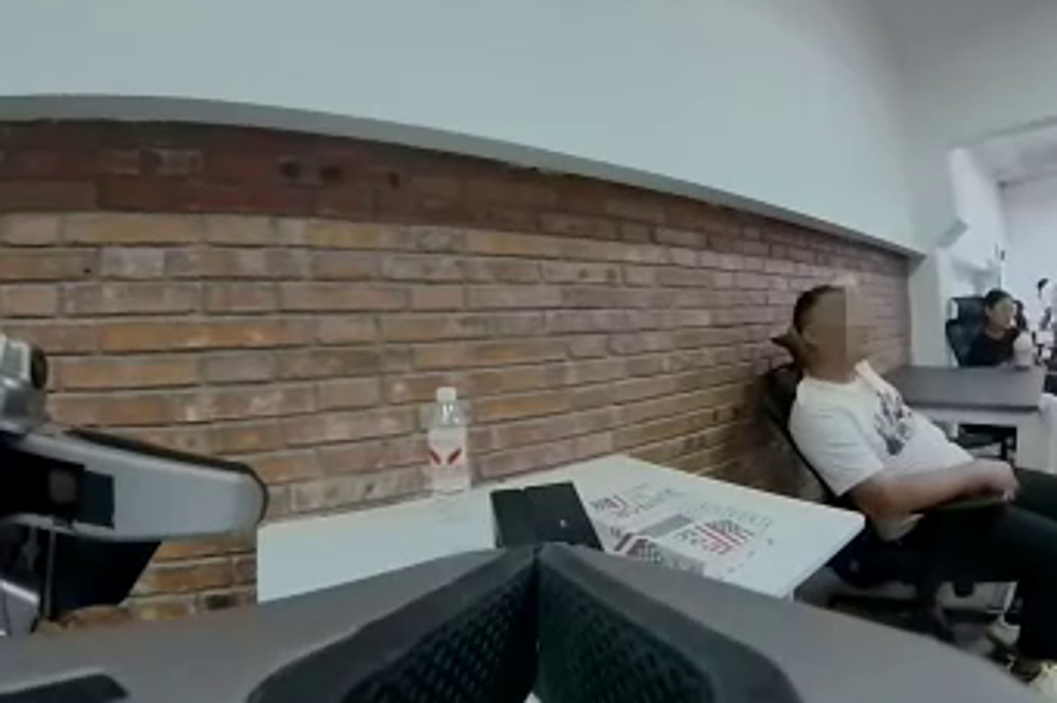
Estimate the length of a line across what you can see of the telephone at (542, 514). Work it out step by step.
True size: about 12.1 cm
Edges: (494, 514), (587, 514)
Apparent size = 587 - 494 = 93 px
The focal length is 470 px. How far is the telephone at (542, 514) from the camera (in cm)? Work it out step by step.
Distance from the camera = focal length * true size / apparent size = 470 * 12.1 / 93 = 61.2 cm
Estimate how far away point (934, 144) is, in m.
2.28
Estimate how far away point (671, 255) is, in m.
1.28
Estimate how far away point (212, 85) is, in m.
0.59
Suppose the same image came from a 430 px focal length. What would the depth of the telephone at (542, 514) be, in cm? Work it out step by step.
Distance from the camera = focal length * true size / apparent size = 430 * 12.1 / 93 = 55.9 cm
